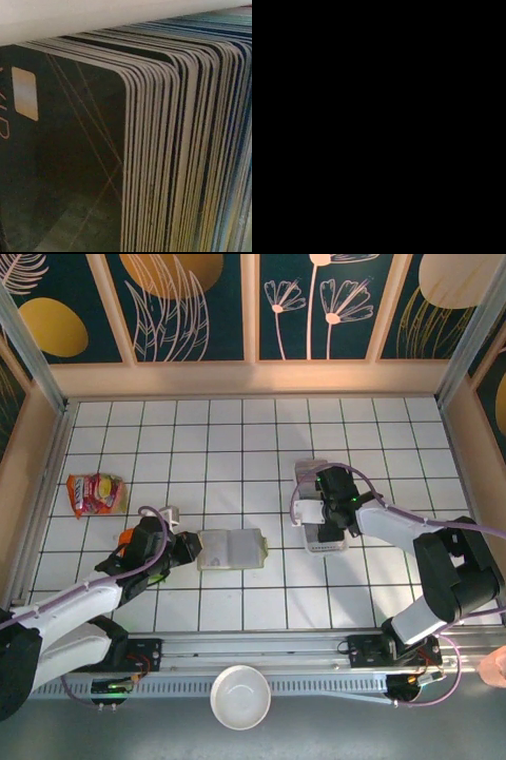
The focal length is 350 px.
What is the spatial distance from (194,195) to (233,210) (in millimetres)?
17

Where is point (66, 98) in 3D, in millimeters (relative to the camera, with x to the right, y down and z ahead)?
(-11, -5, 64)

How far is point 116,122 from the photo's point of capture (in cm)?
5.7

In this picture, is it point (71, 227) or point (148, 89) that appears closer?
point (148, 89)

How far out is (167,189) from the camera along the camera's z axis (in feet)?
0.229

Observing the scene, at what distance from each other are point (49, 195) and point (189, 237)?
32 millimetres

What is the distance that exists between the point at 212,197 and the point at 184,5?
42 millimetres

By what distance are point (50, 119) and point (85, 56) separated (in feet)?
0.054

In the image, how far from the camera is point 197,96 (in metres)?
0.065

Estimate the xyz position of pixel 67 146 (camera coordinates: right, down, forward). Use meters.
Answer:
(-0.012, 0.004, 0.069)

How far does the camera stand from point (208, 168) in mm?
75

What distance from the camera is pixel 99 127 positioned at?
0.198 feet

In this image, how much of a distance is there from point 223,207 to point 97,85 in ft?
0.154

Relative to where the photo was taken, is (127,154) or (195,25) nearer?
(127,154)

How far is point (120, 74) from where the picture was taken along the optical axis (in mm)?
53

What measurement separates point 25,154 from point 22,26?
3.6 cm

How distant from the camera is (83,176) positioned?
0.068 meters

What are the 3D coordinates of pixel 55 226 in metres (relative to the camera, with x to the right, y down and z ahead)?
(-0.017, 0.024, 0.082)

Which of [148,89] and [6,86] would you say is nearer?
[148,89]

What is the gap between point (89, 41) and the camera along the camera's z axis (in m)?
0.068

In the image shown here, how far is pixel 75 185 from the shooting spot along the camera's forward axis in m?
0.071
